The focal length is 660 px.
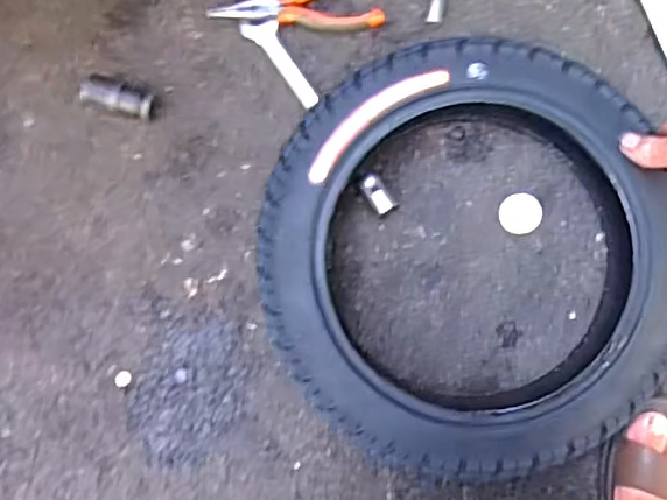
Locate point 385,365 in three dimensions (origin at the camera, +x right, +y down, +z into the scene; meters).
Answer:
(0.047, 0.105, 0.595)

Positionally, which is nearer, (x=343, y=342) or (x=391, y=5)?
(x=343, y=342)

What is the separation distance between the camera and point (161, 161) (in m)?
0.615

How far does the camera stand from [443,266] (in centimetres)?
59.6

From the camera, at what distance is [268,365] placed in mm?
602

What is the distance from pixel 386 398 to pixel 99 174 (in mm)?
333

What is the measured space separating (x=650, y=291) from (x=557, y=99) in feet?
0.568

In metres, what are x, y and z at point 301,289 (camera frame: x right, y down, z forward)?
(-0.026, 0.032, 0.532)

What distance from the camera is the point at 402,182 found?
0.602 meters

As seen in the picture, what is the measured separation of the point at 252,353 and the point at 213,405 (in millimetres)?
57

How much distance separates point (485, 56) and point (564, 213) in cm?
16.3

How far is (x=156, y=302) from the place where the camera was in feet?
1.995

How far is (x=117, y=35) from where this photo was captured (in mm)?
619

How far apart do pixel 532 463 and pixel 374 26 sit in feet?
1.329

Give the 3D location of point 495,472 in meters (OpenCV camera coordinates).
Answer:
(0.130, 0.180, 0.522)

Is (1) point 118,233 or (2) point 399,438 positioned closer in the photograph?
(2) point 399,438

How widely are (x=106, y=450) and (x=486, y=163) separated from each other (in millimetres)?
433

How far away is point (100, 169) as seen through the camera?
620 mm

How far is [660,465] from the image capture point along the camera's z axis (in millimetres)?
538

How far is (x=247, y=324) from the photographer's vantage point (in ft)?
1.982

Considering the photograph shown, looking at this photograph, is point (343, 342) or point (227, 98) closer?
point (343, 342)
